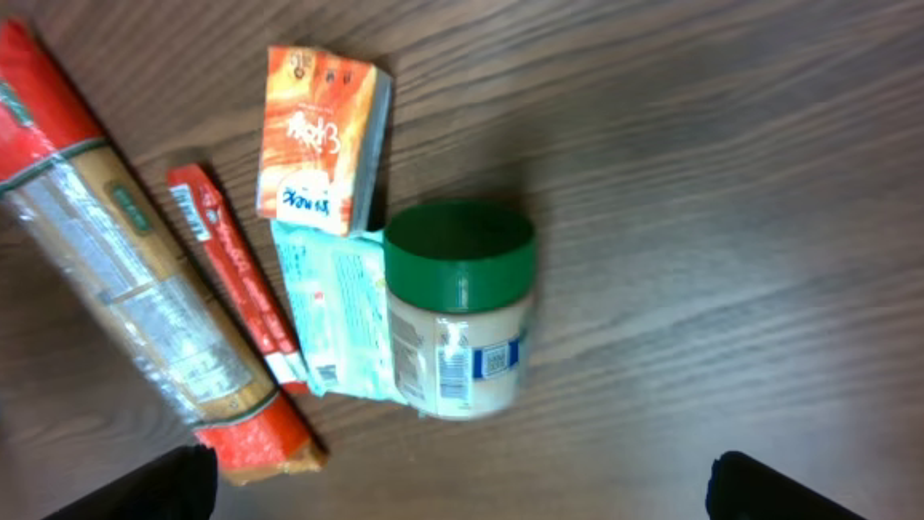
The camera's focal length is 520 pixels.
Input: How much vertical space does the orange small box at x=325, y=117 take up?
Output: 1.5 inches
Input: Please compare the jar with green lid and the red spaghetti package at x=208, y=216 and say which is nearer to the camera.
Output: the jar with green lid
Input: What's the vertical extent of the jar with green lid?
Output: 2.7 inches
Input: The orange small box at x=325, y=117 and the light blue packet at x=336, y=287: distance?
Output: 3.5 inches
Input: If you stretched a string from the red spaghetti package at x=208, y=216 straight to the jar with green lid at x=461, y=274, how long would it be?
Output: 6.8 inches
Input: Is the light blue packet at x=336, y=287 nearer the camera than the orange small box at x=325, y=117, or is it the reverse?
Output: the orange small box
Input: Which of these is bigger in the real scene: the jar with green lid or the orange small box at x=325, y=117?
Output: the jar with green lid
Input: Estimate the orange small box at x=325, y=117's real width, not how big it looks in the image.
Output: 2.0 inches
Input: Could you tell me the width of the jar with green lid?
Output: 2.4 inches
